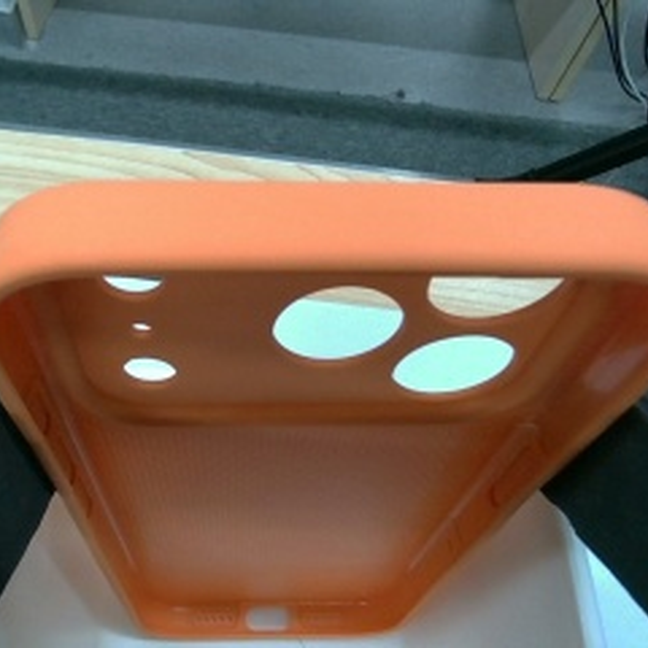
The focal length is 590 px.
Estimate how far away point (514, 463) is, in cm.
8.7
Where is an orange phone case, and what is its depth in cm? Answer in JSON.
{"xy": [284, 479], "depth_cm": 9.6}
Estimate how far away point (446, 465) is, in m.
0.09
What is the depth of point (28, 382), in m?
0.07
